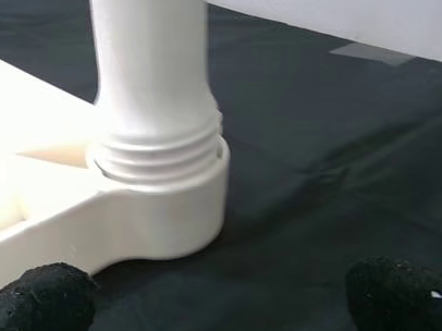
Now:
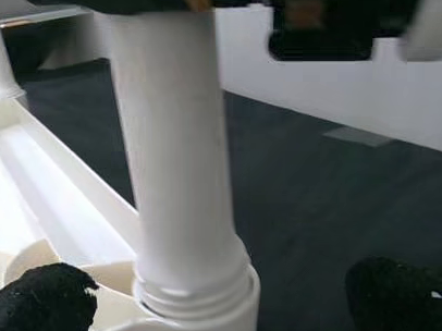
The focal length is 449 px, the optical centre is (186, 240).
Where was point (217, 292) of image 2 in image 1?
[189, 148]
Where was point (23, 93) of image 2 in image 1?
out of view
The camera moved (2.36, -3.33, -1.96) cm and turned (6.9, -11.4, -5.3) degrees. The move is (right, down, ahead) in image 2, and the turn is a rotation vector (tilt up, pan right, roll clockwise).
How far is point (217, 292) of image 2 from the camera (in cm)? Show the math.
In image 1: (189, 148)
Lens distortion: small
With the camera's turn undone = (189, 148) rotated by (-6.9, 11.4, 5.3) degrees = (285, 207)
Disparity in y = 207 - 292 = -85 px
Pixels from centre = 207 - 240 = -33 px
Depth = (focal length * move down - pixels from centre * move ahead) / disparity = (449 * (-3.33) - (-33) * (-1.96)) / (-85) = (-1495.17 - 64.68) / (-85) = -1559.85 / (-85) = 18.4 cm
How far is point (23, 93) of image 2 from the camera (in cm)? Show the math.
In image 1: out of view, so can't triangulate
Depth by eye: about 58.4 cm
